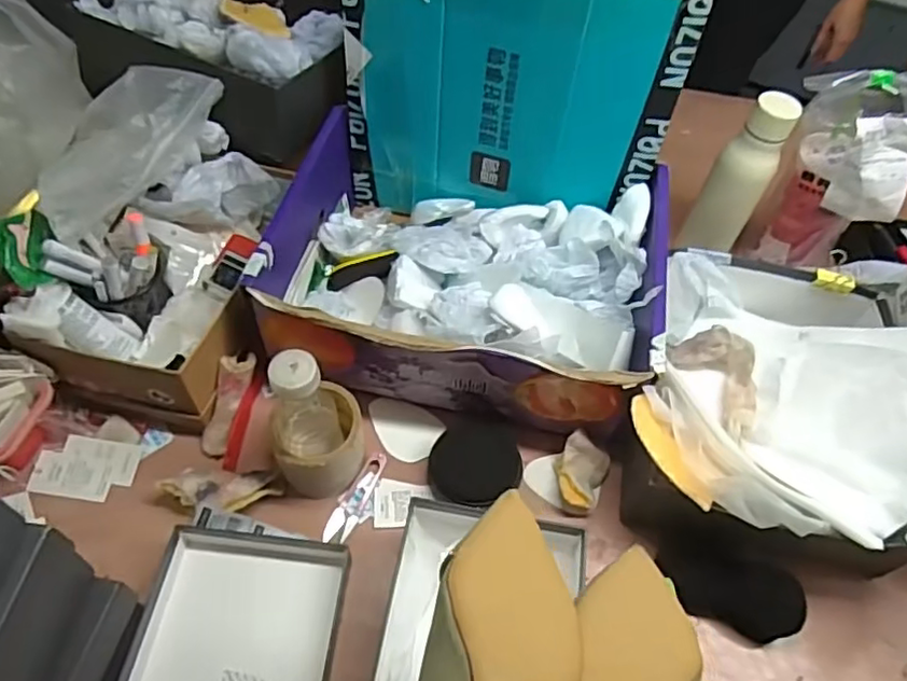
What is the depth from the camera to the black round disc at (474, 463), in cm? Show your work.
Edge pixels: (427, 463), (522, 463)
Physical size across the line of sight: about 9.8 cm
Size in pixels = 522 - 427 = 95 px
Focal length: about 660 px
Depth = focal length * physical size / size in pixels = 660 * 9.8 / 95 = 68.1 cm
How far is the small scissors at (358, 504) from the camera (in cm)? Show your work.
Edge pixels: (386, 458), (323, 542)
Physical size across the line of sight: about 10.5 cm
Size in pixels = sqrt((386 - 323)^2 + (542 - 458)^2) = 105 px
Depth = focal length * physical size / size in pixels = 660 * 10.5 / 105 = 66.0 cm
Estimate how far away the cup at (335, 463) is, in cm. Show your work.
Edge pixels: (324, 380), (324, 498)
Physical size across the line of sight: about 11.4 cm
Size in pixels = 498 - 380 = 118 px
Depth = focal length * physical size / size in pixels = 660 * 11.4 / 118 = 63.8 cm
